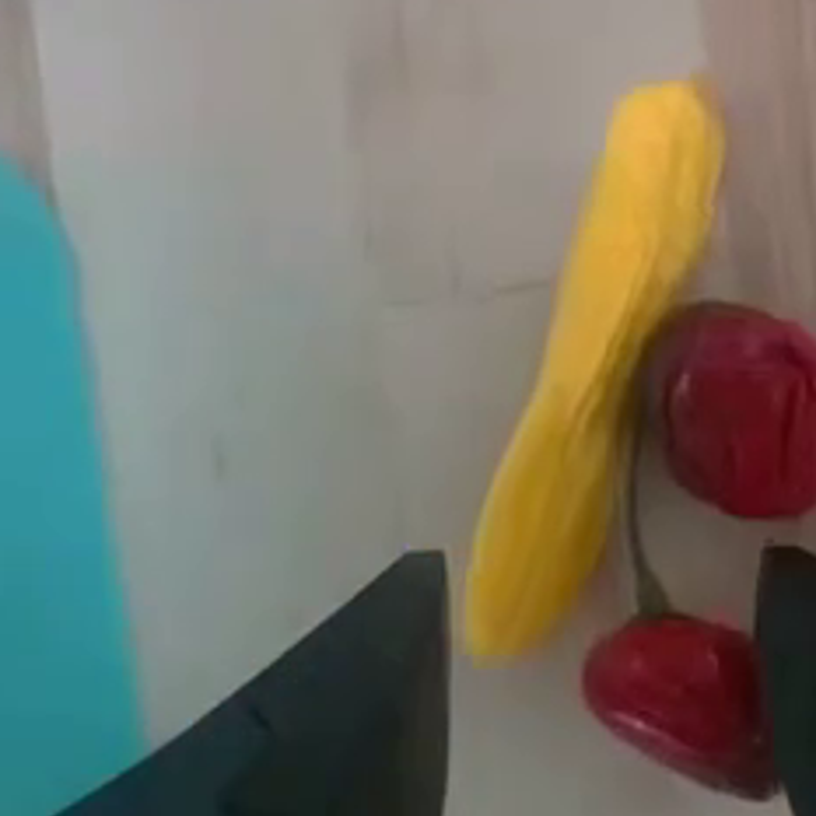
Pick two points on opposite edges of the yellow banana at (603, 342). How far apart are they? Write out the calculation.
Physical size ~ 6.6 cm
Opposite edges: (500, 656), (689, 84)
Apparent size = sqrt((689 - 500)**2 + (656 - 84)**2) = 602 px
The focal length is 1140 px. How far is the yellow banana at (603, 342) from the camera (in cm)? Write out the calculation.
Distance = focal length * physical size / apparent size = 1140 * 6.6 / 602 = 12.5 cm
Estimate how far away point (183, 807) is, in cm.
5.9
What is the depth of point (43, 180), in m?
0.153
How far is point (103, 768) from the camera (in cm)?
14.1
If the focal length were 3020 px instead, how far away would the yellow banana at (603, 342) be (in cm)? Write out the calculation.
Distance = focal length * physical size / apparent size = 3020 * 6.6 / 602 = 33.1 cm
